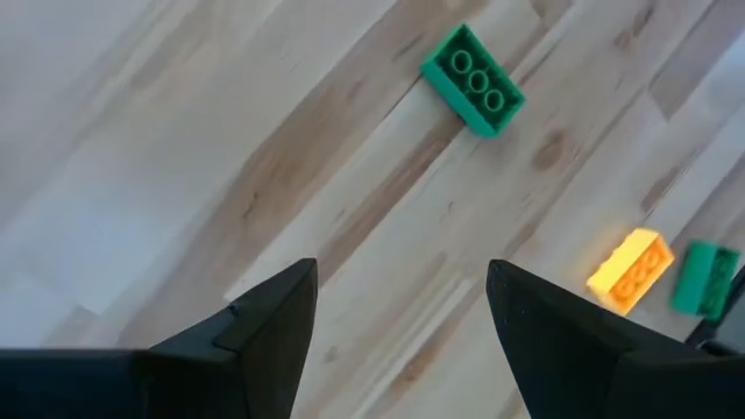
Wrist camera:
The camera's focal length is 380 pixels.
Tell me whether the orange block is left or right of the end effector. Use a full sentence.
Relative to my fingers, the orange block is on my right.
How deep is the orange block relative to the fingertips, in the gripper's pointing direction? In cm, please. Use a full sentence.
The axial distance from the jaws to the orange block is 16.2 cm.
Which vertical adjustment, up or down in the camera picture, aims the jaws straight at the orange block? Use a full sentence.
Pointing the TCP at the orange block means moving it in the image down.
